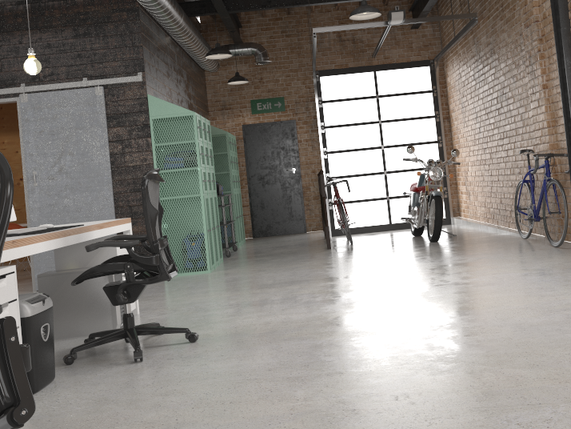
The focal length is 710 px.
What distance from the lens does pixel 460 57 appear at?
1146 cm

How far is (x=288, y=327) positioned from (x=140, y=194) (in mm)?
4052

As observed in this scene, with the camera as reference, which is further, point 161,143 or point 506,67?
point 506,67

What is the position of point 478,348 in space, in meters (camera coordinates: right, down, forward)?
(0.96, 0.66, 3.54)

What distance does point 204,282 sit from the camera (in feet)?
24.1

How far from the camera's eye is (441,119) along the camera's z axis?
42.3 ft

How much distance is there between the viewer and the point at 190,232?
28.0ft

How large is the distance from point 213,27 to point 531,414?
11.5 m

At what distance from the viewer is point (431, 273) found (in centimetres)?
627

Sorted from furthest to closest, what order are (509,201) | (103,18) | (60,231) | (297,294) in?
1. (509,201)
2. (103,18)
3. (297,294)
4. (60,231)

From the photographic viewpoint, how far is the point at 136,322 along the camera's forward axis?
544 centimetres

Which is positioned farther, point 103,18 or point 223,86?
point 223,86

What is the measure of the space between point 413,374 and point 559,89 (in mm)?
4941

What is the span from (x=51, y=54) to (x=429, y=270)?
4911 mm

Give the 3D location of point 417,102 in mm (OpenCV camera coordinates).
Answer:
(2467, -2077, 12989)

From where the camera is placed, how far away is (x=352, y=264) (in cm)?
754

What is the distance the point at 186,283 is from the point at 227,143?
417 cm

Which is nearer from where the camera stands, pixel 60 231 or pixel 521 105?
pixel 60 231

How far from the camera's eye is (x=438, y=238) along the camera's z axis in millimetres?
9118

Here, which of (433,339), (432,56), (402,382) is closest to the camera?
(402,382)

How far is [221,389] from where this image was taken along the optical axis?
11.0 feet

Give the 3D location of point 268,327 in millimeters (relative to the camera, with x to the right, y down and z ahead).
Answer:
(-108, 726, 4662)

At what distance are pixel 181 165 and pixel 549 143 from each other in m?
4.10
